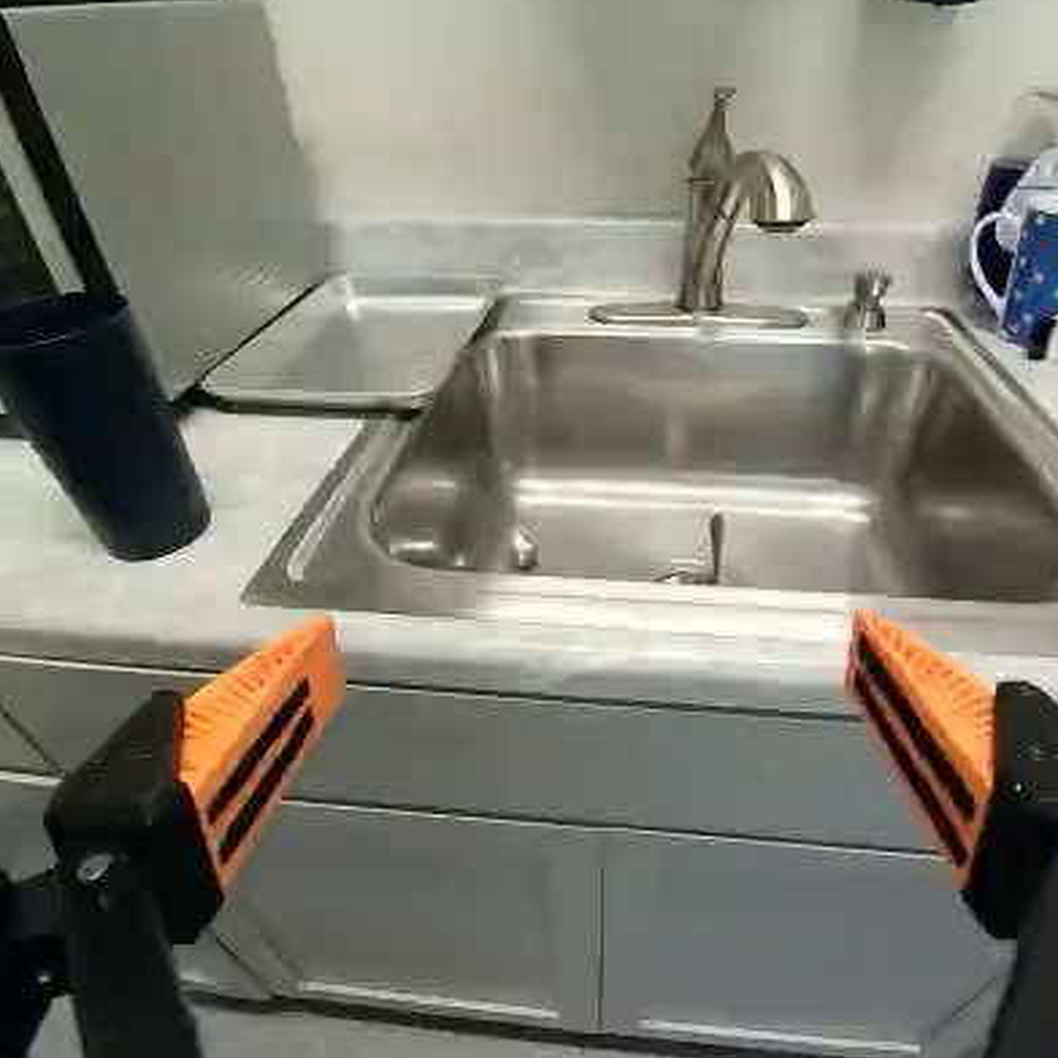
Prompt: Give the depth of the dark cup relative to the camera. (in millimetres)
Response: 365

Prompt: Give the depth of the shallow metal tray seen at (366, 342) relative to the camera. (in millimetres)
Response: 746

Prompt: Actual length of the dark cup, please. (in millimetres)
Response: 183

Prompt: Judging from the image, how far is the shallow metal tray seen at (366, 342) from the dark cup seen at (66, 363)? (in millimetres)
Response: 394

